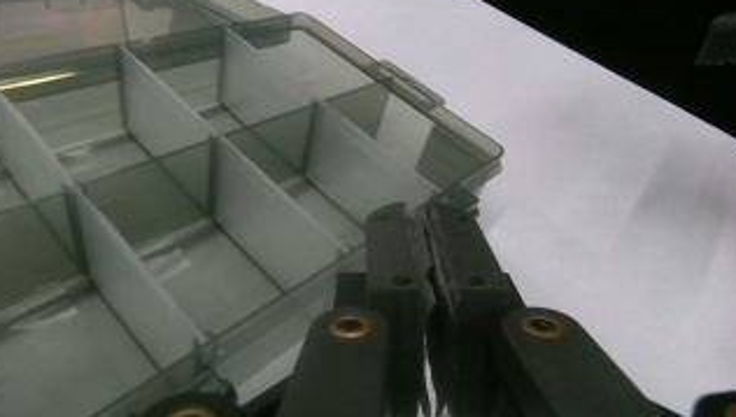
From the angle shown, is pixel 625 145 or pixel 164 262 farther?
pixel 625 145

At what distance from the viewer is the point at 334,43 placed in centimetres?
25.0

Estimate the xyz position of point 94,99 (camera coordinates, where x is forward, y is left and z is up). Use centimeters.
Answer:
(19.9, 10.8, 4.3)

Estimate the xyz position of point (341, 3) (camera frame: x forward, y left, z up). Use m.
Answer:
(0.385, 0.020, 0.155)

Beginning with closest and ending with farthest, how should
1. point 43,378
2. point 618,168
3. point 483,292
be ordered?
point 483,292, point 43,378, point 618,168

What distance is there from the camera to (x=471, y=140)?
21.7cm

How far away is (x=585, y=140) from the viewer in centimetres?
32.5

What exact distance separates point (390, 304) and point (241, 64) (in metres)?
0.182

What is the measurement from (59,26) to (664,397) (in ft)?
1.080

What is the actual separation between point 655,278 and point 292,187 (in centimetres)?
18.0

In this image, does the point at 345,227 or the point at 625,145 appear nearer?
the point at 345,227

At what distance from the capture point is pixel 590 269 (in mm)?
236

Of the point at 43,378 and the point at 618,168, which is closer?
the point at 43,378

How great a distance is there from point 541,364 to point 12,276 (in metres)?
0.148

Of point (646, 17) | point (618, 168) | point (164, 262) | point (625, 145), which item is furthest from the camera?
point (646, 17)

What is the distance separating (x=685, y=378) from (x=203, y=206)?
8.00 inches

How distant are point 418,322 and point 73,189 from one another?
112mm

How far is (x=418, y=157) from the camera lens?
24.0 cm

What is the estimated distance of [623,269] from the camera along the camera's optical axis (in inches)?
9.55

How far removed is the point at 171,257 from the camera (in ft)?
0.588

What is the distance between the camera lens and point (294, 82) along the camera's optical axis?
20.9cm

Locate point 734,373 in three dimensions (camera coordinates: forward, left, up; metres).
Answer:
(0.212, -0.156, -0.070)

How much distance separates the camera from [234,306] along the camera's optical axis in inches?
6.78
